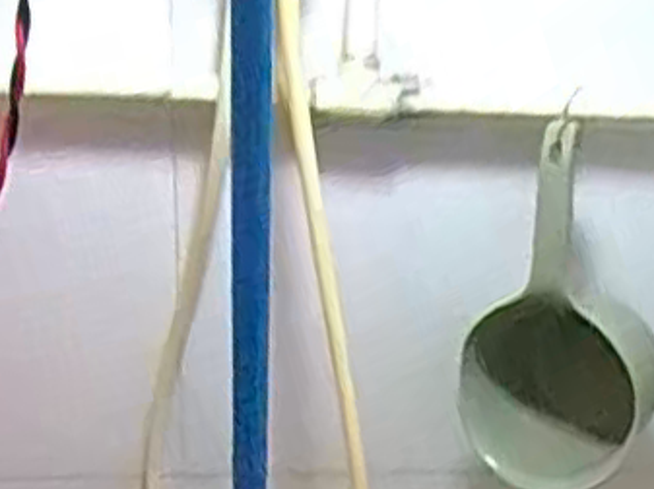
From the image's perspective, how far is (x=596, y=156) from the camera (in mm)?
752

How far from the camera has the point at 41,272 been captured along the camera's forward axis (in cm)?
79.9

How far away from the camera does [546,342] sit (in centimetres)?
80.0

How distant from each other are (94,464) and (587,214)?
44.0cm

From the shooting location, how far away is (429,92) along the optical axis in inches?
32.49

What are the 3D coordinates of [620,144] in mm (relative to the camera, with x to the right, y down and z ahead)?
(192, -66, 752)

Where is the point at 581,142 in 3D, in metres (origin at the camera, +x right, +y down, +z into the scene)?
(0.165, -0.066, 0.744)

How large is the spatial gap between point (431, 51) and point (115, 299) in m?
0.282

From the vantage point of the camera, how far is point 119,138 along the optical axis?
77.8 centimetres

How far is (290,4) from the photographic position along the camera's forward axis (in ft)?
2.221

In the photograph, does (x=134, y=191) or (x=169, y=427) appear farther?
(x=169, y=427)

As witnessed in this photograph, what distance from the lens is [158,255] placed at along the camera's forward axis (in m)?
0.805

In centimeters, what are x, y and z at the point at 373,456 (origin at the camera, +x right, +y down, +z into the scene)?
(3.7, 16.8, 91.4)

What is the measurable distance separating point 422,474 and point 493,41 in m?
0.341

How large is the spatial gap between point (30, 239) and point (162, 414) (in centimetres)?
19.2

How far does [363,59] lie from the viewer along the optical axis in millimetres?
748

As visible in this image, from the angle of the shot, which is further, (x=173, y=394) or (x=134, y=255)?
(x=173, y=394)

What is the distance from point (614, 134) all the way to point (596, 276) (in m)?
0.109

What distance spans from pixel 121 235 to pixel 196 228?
0.165 ft

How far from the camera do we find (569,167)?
753mm

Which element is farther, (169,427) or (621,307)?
(169,427)
